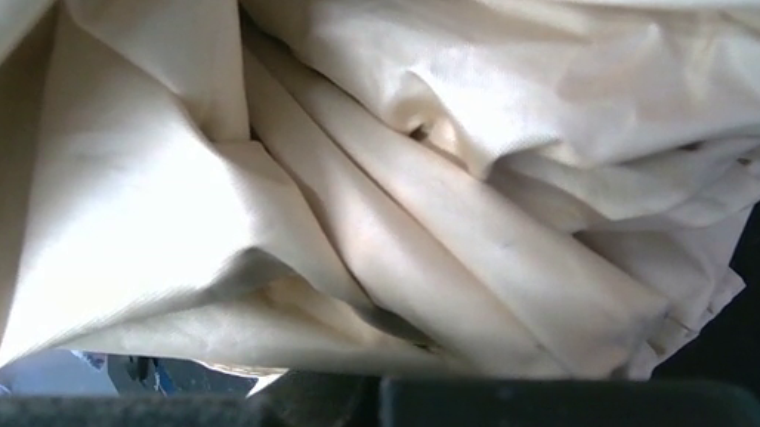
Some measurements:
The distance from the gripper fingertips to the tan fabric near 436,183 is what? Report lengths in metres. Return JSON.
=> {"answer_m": 0.08}
